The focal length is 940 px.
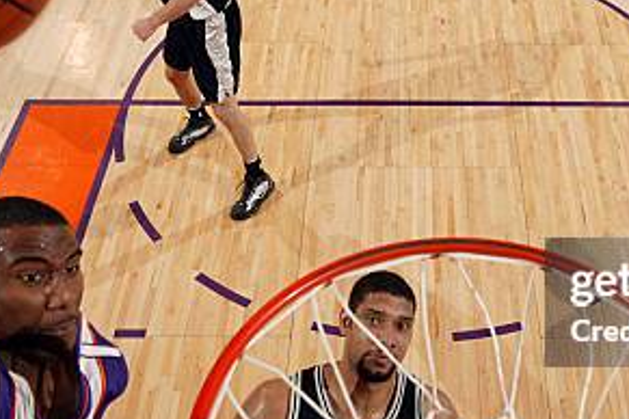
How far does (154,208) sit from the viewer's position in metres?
4.59

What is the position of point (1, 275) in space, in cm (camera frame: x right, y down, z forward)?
(-73, 15, 233)

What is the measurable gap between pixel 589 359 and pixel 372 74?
2.16 meters

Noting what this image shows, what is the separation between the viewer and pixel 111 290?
13.9 feet

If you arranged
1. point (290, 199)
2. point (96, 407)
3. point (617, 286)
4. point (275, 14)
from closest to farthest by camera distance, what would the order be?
point (96, 407) → point (617, 286) → point (290, 199) → point (275, 14)

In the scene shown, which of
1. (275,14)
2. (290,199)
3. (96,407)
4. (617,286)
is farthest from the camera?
(275,14)

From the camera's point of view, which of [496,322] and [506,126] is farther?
[506,126]

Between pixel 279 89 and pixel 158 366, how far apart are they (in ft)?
6.08

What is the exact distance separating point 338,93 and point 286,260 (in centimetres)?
123

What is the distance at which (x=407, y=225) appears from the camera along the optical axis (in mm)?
4373

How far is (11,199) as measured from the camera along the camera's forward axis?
103 inches

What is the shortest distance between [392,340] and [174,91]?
2740mm

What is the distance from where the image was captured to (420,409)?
295cm

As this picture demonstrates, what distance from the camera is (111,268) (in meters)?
4.32

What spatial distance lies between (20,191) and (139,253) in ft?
2.44

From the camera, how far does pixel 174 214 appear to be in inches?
179

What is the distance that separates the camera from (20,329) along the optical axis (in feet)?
7.43

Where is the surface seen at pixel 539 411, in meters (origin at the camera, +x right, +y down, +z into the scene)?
(0.87, 0.78, 3.62)

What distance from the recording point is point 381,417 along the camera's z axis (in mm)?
2885

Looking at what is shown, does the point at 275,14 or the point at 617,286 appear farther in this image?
the point at 275,14

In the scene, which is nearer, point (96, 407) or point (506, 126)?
point (96, 407)

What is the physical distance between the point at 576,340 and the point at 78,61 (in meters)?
3.21

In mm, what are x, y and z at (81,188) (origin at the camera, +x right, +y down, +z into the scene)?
(-1111, -104, 4697)
